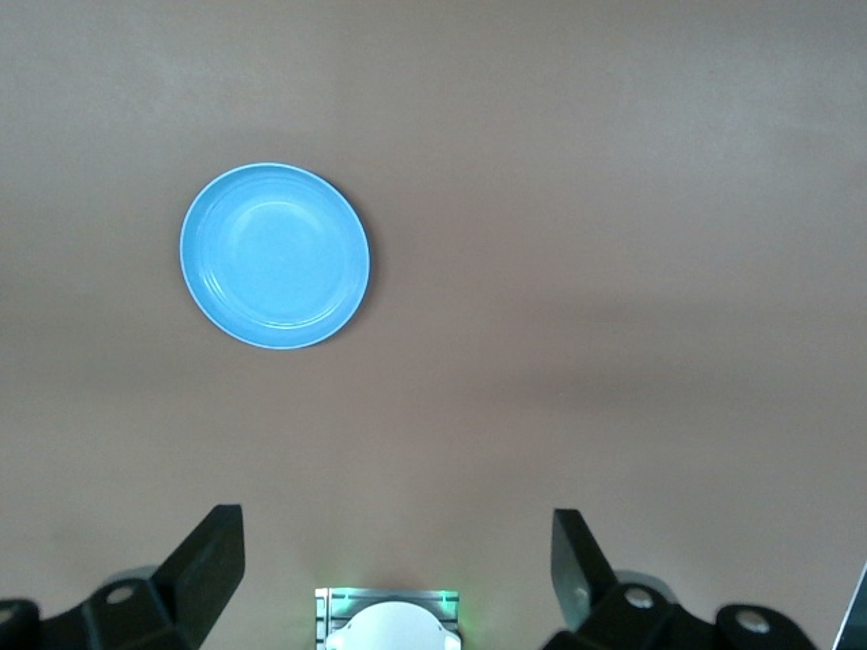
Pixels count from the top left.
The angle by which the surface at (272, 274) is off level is 2 degrees.
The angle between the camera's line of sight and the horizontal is 74 degrees.
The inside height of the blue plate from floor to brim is 15 millimetres.
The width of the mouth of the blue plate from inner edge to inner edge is 186 millimetres.
